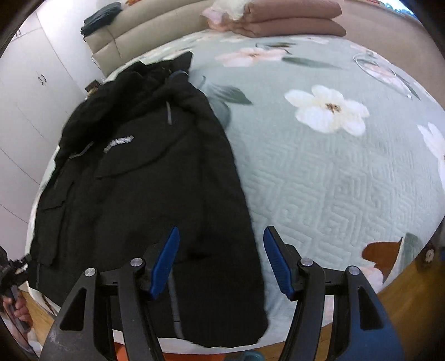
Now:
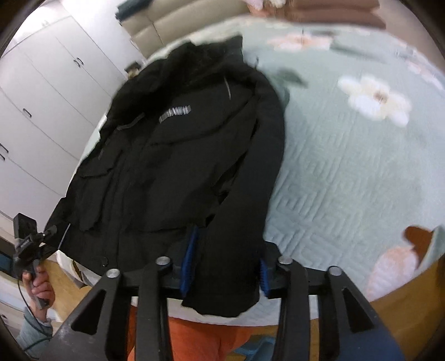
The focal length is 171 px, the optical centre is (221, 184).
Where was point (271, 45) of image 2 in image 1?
[221, 61]
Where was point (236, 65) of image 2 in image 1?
[178, 88]
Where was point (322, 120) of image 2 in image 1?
[264, 140]
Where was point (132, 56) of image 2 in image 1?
[93, 74]
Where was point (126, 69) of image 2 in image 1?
[86, 88]
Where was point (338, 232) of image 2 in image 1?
hidden
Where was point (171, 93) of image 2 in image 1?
[117, 121]
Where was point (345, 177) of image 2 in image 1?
[290, 201]
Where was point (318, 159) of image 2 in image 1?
[259, 185]
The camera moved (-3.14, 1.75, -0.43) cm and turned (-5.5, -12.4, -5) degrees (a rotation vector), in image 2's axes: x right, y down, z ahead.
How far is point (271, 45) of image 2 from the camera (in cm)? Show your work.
Match in image 1: (221, 61)
Lens distortion: too large to triangulate
Depth ≈ 35.9 cm
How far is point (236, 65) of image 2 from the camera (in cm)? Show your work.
Match in image 1: (178, 88)
Lens distortion: too large to triangulate
Depth ≈ 27.2 cm
